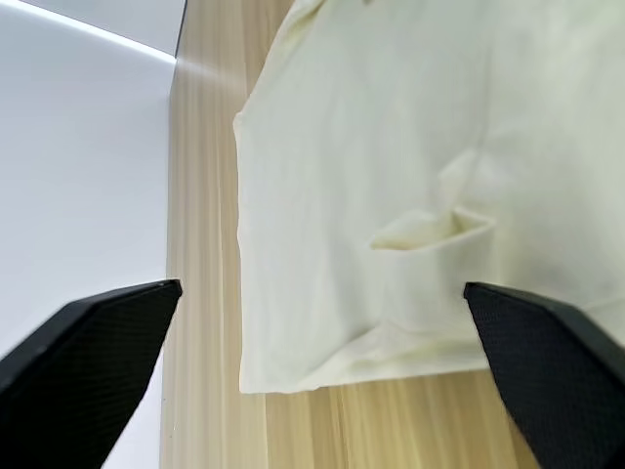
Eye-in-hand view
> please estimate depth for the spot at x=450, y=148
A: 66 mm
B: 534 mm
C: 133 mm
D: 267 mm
C
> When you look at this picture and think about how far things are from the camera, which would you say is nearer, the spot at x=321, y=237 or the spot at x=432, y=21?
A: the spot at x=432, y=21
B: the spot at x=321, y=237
A
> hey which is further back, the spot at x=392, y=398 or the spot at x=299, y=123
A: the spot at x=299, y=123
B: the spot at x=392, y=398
A
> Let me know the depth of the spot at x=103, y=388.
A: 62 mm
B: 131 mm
A
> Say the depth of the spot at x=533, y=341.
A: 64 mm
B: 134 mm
A
